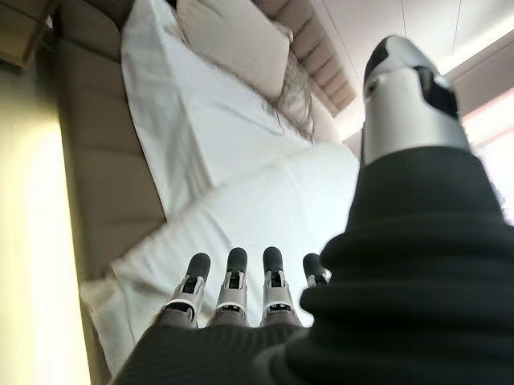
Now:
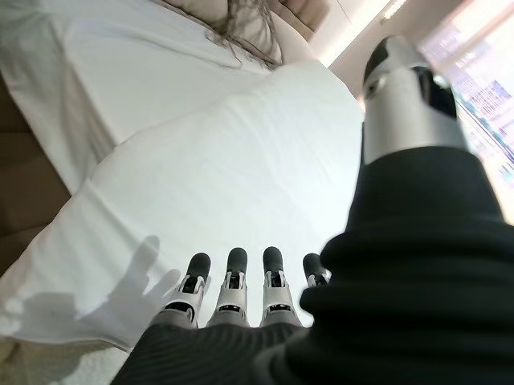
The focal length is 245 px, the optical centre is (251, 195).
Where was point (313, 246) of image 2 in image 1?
hidden
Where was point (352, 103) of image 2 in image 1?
hidden
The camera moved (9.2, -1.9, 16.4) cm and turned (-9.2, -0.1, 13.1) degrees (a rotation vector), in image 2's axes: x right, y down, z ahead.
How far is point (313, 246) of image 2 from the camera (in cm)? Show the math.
In image 1: hidden, so can't triangulate
Depth ≈ 34.2 cm
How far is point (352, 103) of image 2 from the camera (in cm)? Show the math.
In image 1: hidden, so can't triangulate
Depth ≈ 74.5 cm
